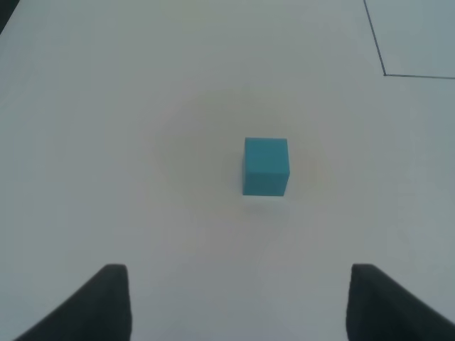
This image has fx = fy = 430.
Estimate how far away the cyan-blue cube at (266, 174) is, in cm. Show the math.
Real size ≈ 5.3 cm
Edges: (266, 138), (266, 195)
Size in the image = 195 - 138 = 57 px
Depth = focal length * real size / size in the image = 430 * 5.3 / 57 = 40.0 cm
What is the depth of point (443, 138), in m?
0.46
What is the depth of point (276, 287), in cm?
34.9
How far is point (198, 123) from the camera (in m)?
0.46
